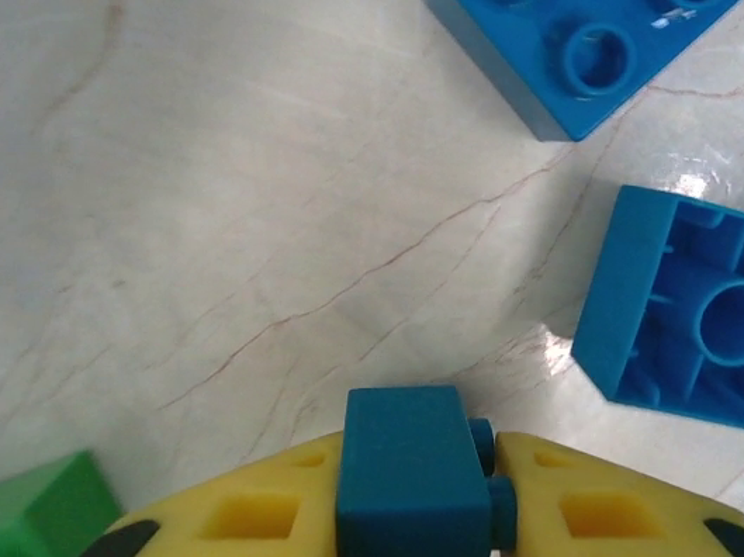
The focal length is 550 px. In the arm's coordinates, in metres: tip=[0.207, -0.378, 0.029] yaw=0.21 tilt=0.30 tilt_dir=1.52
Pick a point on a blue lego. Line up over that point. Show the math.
Blue lego: at (732, 317)
Spot straight below the gripper: (429, 463)
Error right in the picture ~ 0.046 m
Error up in the picture ~ 0.027 m
Picture right, in the arm's axes = (cos(yaw), sin(yaw)) = (cos(0.21), sin(0.21)) = (0.978, 0.208)
Picture up, in the arm's axes = (-sin(yaw), cos(yaw)) = (-0.208, 0.978)
Move = error right * picture right + error up * picture up = 0.046 * (0.978, 0.208) + 0.027 * (-0.208, 0.978) = (0.039, 0.036) m
Goal = tip + move = (0.207, -0.378) + (0.039, 0.036) = (0.246, -0.342) m
Length of the move = sqrt(0.039**2 + 0.036**2) = 0.053 m
Already lined up (within 0.02 m)? 0.053 >= 0.02, so no
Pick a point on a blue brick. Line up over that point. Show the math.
Blue brick: at (412, 493)
Spot straight below the gripper: (429, 463)
Error right in the picture ~ -0.004 m
Error up in the picture ~ 0.009 m (measured in the arm's xy plane; from this camera angle, the point appears below the landing spot)
Picture right, in the arm's axes = (cos(yaw), sin(yaw)) = (cos(0.21), sin(0.21)) = (0.978, 0.208)
Picture up, in the arm's axes = (-sin(yaw), cos(yaw)) = (-0.208, 0.978)
Move = error right * picture right + error up * picture up = -0.004 * (0.978, 0.208) + 0.009 * (-0.208, 0.978) = (-0.006, 0.008) m
Goal = tip + move = (0.207, -0.378) + (-0.006, 0.008) = (0.201, -0.370) m
Length of the move = sqrt((-0.006)**2 + 0.008**2) = 0.010 m
Already lined up (within 0.02 m)? 0.010 < 0.02, so yes
